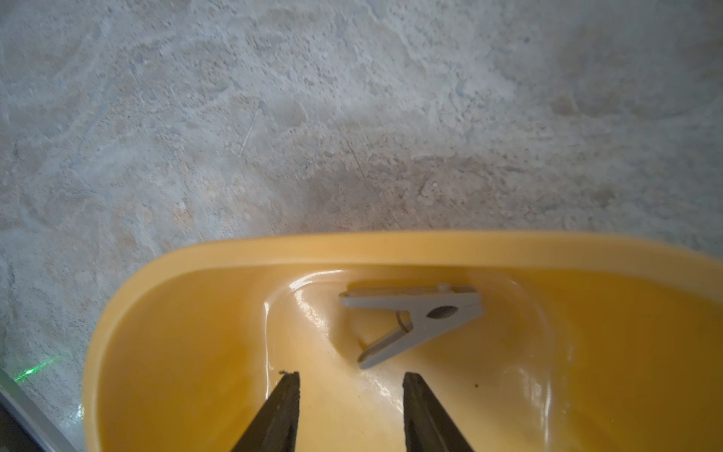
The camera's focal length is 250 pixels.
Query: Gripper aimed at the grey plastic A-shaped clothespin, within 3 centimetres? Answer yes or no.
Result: no
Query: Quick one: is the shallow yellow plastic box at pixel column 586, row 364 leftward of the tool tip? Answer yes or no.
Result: no
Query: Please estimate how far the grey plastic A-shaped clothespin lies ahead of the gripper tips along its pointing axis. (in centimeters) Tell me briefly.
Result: Around 1.8 centimetres forward.
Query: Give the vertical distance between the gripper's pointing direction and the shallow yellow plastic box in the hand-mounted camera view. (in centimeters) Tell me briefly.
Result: It's 1.0 centimetres up.
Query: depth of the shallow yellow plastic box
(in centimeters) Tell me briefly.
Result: Depth: 9.0 centimetres.
